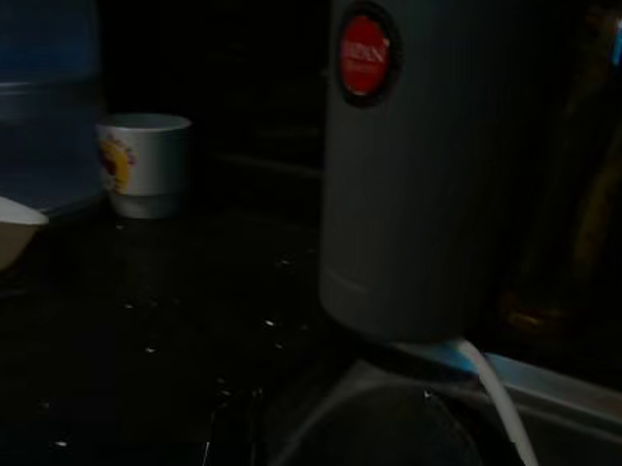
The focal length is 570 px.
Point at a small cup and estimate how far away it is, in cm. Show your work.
Location: (143, 147)
Edges: (101, 165), (186, 165)
Size in the image = 186 - 101 = 85 px
True size: about 7.3 cm
Depth = focal length * true size / size in the image = 570 * 7.3 / 85 = 49.0 cm
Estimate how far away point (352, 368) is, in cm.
36.9
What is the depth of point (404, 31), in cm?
26.4
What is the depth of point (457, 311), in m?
0.344
